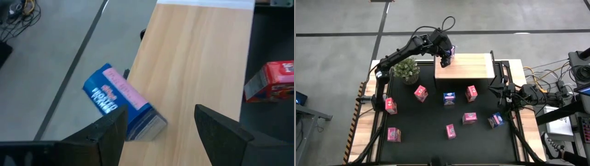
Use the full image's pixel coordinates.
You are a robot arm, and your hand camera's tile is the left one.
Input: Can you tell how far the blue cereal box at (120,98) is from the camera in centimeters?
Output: 14.5
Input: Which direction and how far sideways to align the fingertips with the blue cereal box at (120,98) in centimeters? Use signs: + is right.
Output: -3.7
